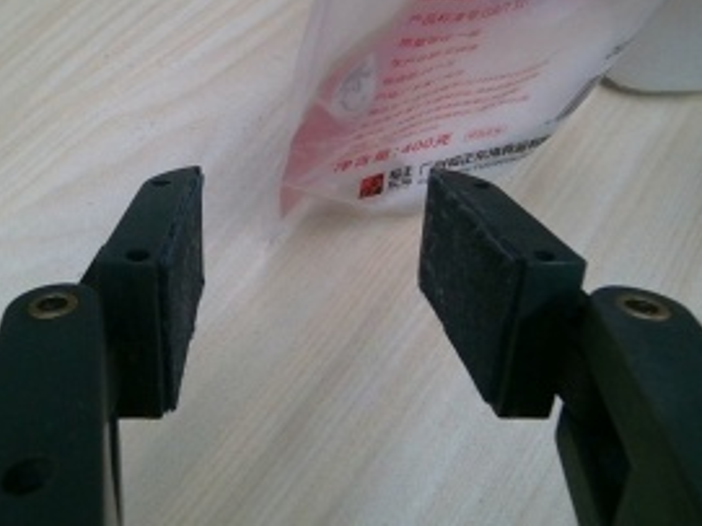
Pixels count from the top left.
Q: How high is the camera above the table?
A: It's 17.2 centimeters up.
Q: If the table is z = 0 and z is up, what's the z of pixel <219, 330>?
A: Its height is 0.0 centimeters.
